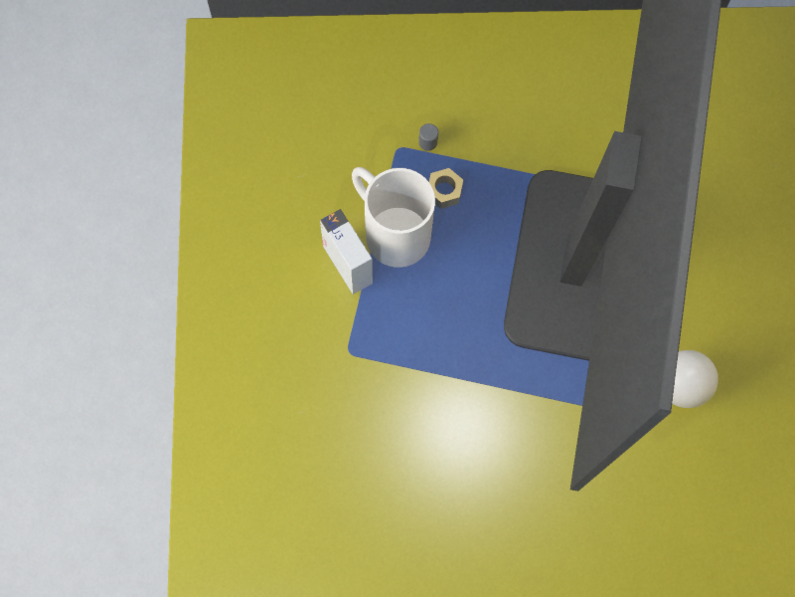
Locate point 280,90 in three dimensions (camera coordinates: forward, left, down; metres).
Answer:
(1.328, 0.142, -0.253)

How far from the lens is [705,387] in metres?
1.160

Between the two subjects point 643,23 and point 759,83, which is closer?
point 643,23

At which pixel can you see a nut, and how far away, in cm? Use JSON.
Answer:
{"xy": [448, 179], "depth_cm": 128.0}

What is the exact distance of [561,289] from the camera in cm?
124.0

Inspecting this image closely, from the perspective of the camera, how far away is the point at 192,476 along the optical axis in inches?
46.47

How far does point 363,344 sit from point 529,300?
0.637ft

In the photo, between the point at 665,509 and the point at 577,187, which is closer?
the point at 665,509

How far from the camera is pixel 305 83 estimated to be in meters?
1.331

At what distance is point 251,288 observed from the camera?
1248 mm

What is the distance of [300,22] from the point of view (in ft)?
4.455

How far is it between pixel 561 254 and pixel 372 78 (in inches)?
12.62

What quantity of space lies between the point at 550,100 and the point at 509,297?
10.31 inches

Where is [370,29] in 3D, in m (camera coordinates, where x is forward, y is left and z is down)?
(1.356, 0.034, -0.334)

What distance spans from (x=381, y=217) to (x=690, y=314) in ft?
1.219

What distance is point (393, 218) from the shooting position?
4.170ft

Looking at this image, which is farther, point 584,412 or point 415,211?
point 415,211

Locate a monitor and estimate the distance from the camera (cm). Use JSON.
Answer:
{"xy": [638, 233], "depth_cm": 92.0}

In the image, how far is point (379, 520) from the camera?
3.833ft
